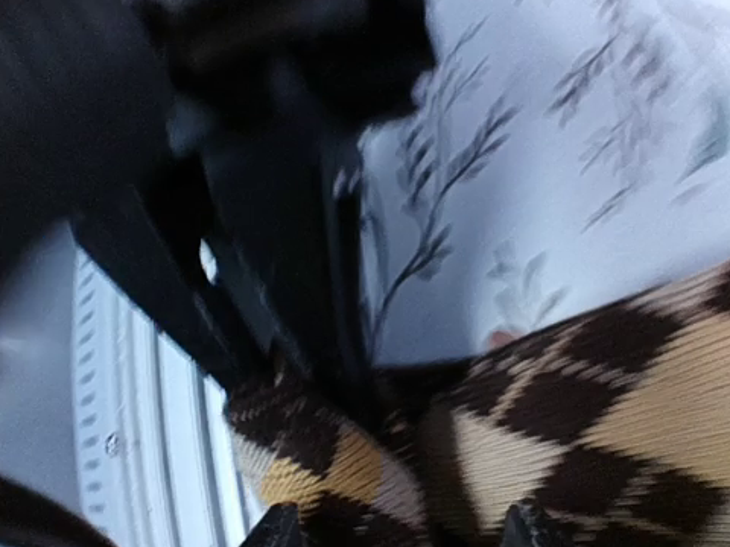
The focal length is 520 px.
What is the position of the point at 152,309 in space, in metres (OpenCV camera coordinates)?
(-0.042, 0.007, 0.097)

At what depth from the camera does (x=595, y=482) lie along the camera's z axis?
9.3 centimetres

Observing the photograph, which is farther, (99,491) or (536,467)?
(99,491)

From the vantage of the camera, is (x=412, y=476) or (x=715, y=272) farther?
(x=412, y=476)

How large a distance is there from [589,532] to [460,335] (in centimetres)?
6.1

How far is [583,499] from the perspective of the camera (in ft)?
0.310

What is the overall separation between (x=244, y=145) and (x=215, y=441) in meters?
0.132

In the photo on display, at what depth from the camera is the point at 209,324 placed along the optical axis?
0.322 feet

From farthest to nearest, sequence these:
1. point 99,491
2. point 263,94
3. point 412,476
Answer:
point 99,491 → point 412,476 → point 263,94

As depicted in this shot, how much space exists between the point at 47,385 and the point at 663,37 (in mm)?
343

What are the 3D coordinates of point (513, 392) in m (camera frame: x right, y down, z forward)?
(0.032, 0.026, 0.109)

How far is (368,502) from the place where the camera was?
0.311ft

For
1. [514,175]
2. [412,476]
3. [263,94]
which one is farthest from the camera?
[514,175]

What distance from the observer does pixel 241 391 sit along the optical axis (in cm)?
10.3

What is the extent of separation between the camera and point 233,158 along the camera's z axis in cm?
8.3

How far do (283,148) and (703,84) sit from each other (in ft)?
0.355

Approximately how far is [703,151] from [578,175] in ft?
0.111

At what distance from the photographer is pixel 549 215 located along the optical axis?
12.8 centimetres

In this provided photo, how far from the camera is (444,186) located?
0.148 metres

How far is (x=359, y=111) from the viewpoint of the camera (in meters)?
0.118

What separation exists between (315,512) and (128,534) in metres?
0.160

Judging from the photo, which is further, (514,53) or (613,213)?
(514,53)

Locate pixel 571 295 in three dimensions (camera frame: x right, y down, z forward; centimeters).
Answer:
(5.0, 0.6, 12.0)
